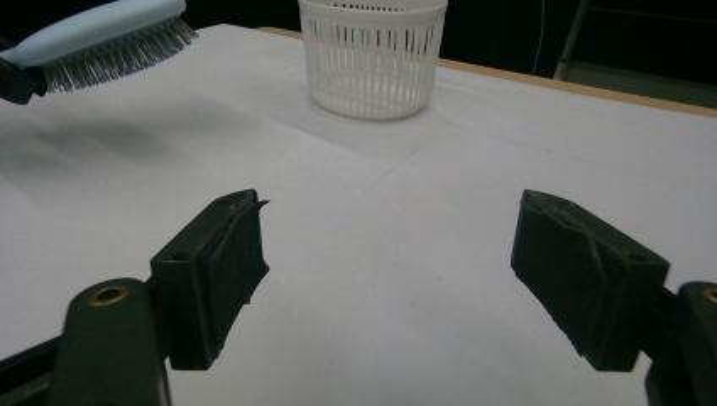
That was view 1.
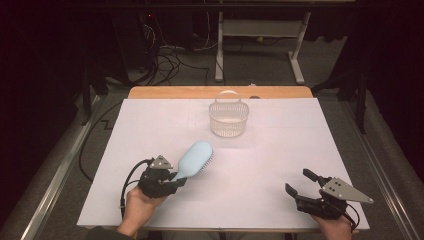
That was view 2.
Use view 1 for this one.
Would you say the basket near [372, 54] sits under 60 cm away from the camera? yep
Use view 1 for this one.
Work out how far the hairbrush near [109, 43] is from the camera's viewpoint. 25 cm
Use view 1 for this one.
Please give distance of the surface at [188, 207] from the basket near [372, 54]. 18 cm
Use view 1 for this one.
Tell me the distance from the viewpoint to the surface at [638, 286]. 7 cm
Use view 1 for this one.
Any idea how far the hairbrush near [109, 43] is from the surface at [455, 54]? 157 cm
